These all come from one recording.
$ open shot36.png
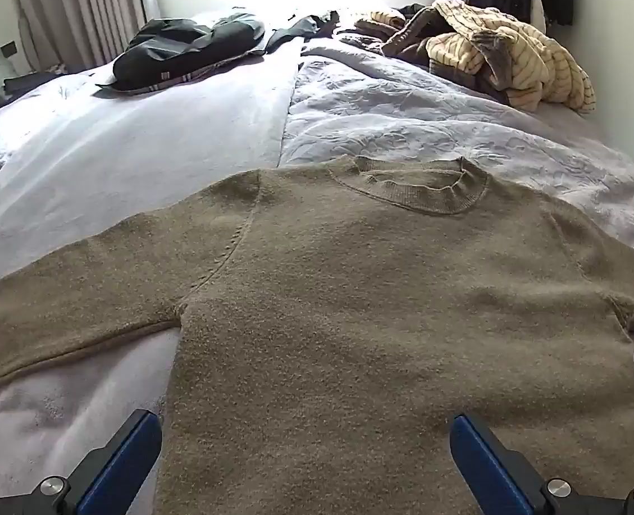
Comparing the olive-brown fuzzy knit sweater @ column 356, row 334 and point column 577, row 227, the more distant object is point column 577, row 227.
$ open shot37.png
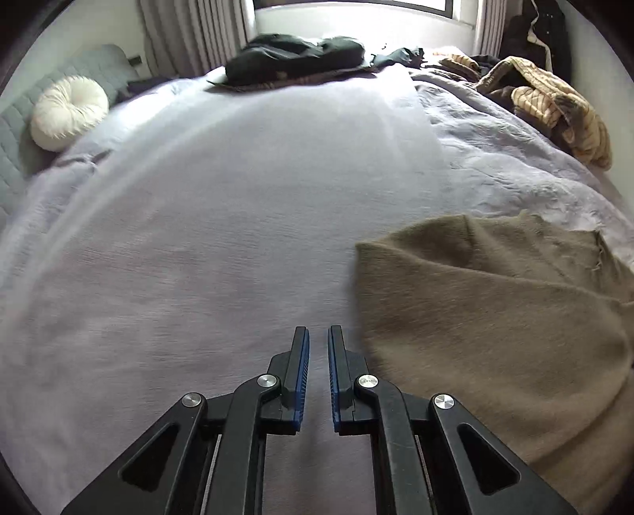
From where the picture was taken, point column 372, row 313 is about 13.8 centimetres away.
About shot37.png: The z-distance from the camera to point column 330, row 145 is 23.5 centimetres.
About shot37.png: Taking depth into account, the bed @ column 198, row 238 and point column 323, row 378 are 13.2 centimetres apart.
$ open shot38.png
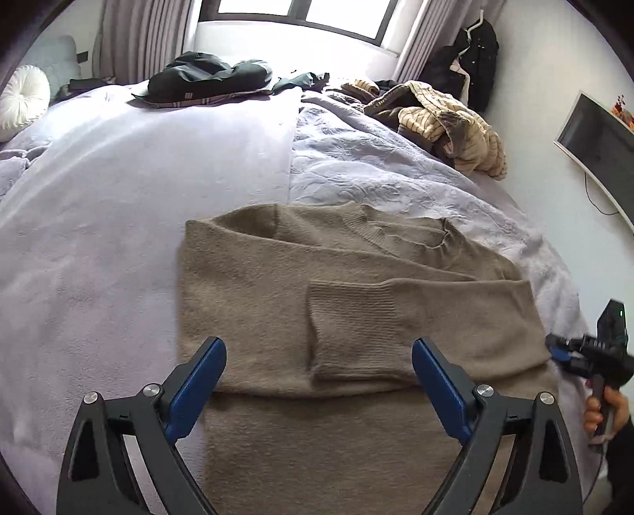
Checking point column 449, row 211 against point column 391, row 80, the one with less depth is point column 449, row 211.
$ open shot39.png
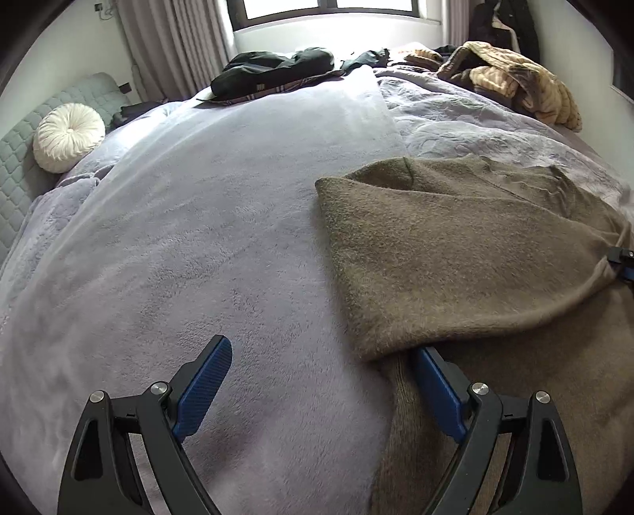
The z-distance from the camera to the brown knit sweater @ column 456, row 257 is 14.4 centimetres.
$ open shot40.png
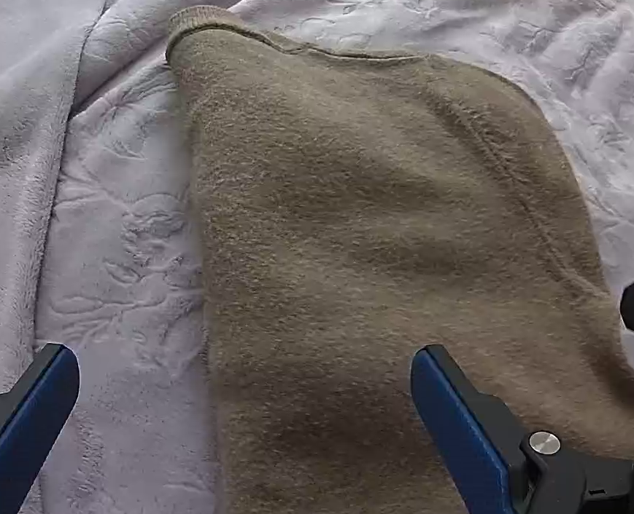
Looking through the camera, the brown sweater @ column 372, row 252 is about 18.3 centimetres away.
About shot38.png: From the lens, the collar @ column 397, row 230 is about 27.8 centimetres away.
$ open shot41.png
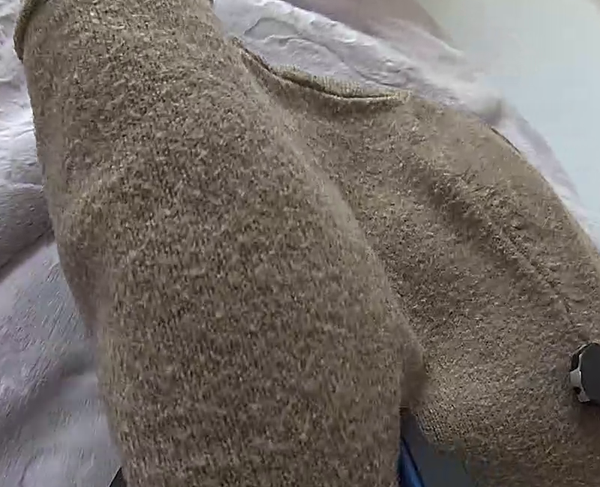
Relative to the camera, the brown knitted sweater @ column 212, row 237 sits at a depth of 8.6 centimetres.
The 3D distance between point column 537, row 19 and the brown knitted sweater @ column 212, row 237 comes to 134.4 centimetres.
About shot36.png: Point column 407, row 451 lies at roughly 18.3 centimetres from the camera.
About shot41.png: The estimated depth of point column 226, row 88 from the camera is 10.6 centimetres.
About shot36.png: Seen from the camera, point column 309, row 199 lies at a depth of 34.0 centimetres.
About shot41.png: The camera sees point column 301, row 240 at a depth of 9.2 centimetres.
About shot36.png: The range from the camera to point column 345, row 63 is 62.7 centimetres.
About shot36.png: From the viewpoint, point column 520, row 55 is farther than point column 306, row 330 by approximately 24.1 centimetres.
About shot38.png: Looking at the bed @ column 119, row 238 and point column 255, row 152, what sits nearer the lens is the bed @ column 119, row 238.
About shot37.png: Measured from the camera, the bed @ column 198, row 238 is 16.7 centimetres away.
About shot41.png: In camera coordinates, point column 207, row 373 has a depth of 7.6 centimetres.
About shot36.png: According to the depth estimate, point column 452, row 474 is 16.9 centimetres from the camera.
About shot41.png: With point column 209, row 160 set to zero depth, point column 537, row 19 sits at 96.7 centimetres.
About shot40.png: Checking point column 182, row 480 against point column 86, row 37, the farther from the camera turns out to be point column 86, row 37.
